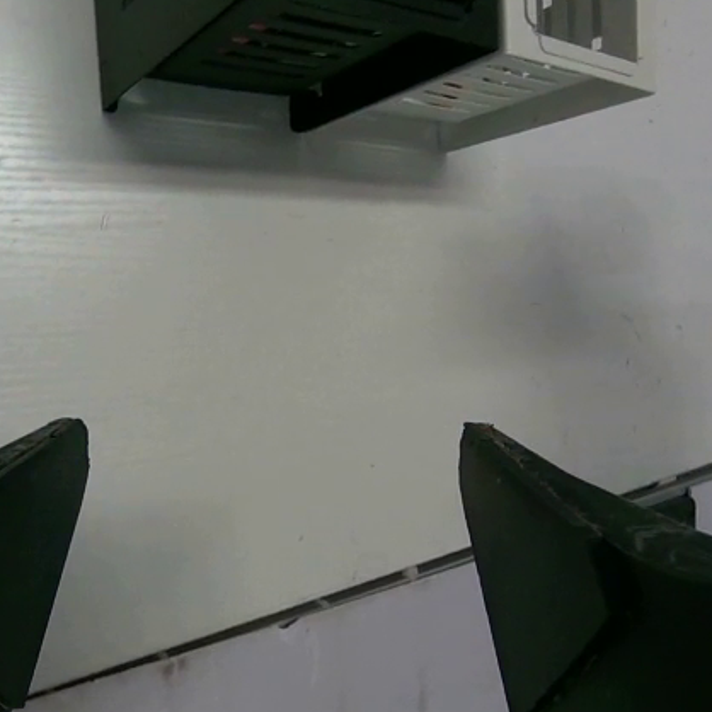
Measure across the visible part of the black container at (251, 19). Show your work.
True size ≈ 16.1 cm
Edge pixels: (99, 39), (498, 39)
Size in the image = 498 - 99 = 399 px
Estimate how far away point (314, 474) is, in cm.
36.3
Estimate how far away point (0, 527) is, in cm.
10.8
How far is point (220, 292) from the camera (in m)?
0.33
